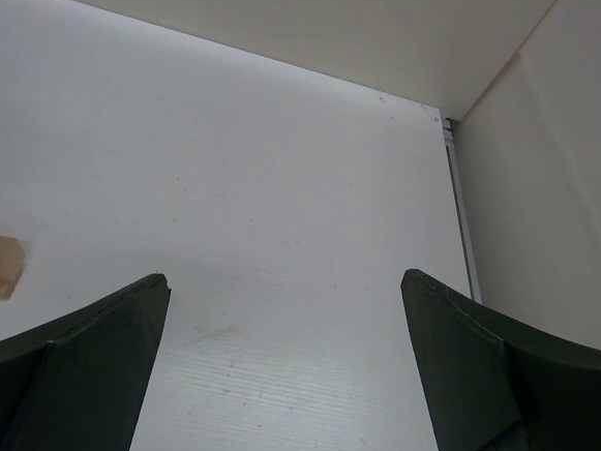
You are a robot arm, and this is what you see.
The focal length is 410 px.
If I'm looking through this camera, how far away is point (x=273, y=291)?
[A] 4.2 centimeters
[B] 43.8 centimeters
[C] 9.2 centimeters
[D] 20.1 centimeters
B

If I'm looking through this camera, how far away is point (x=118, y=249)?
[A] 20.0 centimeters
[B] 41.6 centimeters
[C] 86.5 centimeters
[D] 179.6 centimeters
B

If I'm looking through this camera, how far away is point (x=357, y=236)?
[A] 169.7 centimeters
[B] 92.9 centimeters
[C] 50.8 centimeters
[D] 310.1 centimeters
C

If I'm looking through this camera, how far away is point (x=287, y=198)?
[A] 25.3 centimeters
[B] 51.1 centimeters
B

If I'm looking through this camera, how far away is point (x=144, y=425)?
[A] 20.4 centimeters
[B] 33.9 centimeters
B

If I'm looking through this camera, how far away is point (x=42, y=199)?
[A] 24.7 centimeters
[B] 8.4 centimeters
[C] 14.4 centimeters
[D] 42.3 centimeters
D

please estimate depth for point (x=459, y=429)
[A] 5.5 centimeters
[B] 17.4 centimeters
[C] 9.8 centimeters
C

